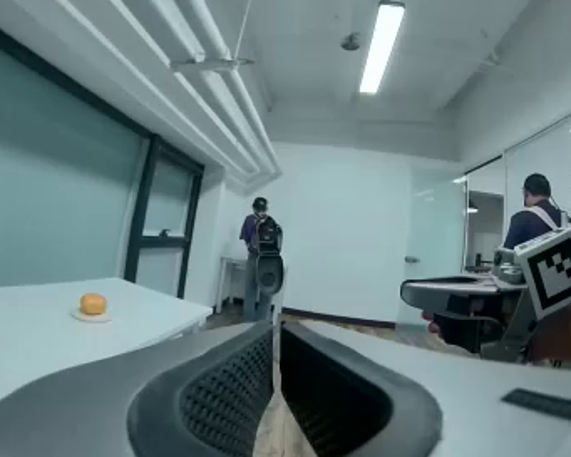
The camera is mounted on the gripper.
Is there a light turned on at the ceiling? Yes, it is on.
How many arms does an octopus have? Eight arms.
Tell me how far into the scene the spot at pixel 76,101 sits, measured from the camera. From the viewpoint of this photo, the spot at pixel 76,101 is 3.7 ft away.
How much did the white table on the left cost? Can't tell from the photo.
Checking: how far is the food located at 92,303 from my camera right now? Looking through the camera, the food located at 92,303 is about 2.4 ft away.
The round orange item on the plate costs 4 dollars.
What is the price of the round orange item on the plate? The round orange item costs 4 dollars.
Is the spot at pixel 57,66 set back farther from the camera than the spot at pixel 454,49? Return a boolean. false
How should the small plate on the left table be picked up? Keep it level and grip its rim gently.
